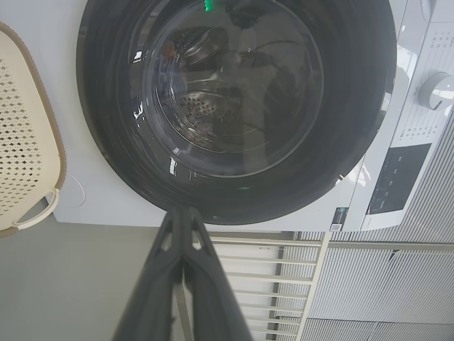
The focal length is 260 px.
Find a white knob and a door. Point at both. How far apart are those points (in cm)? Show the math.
White knob: at (438, 89), depth: about 34.8 cm
Door: at (104, 115), depth: about 42.3 cm
Gap across the image: about 47.9 cm
Depth gap = 42.3 - 34.8 = 7.5 cm
Straight-line distance = sqrt(gap across the image^2 + depth gap^2) = sqrt(47.9^2 + 7.5^2) = 48.5 cm
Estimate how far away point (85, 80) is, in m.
0.399
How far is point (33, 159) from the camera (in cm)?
49.1
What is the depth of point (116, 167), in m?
0.470
